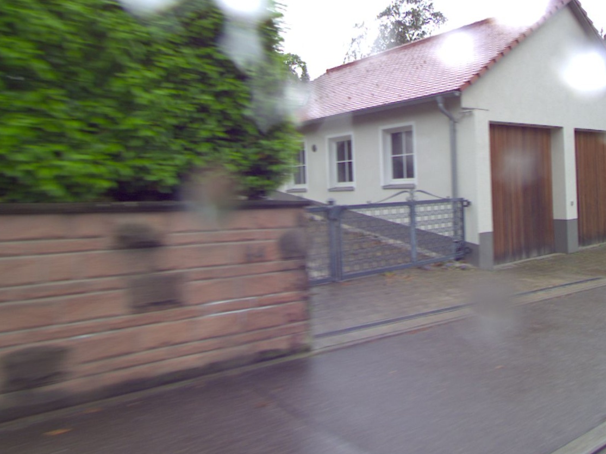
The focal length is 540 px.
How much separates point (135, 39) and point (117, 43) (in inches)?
10.9

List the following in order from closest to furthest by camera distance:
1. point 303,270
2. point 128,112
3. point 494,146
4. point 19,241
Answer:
point 19,241, point 128,112, point 303,270, point 494,146

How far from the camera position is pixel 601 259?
412 inches

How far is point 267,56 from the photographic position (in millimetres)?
4959

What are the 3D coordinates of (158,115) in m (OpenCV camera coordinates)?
(-1.11, -0.84, 4.31)

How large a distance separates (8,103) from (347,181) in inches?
367

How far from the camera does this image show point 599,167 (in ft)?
42.5

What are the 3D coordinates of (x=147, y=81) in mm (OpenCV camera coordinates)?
(-1201, -1099, 4287)

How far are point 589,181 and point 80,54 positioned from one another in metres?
12.3

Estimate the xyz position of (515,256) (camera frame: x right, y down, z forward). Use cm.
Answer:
(443, 60, 1091)

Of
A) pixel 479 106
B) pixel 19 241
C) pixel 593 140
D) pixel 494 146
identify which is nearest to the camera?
pixel 19 241

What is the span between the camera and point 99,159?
406 cm

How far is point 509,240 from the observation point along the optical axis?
1080 cm

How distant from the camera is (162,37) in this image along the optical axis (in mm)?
4367

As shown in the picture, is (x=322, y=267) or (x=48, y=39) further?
(x=322, y=267)

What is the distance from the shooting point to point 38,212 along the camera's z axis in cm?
377

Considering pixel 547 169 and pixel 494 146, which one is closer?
pixel 494 146

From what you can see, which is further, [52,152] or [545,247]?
[545,247]

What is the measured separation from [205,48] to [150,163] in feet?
3.50

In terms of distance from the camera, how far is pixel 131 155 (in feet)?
13.7

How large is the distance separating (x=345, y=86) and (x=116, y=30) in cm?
1083

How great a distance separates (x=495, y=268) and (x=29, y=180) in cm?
766

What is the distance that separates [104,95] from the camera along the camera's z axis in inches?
162
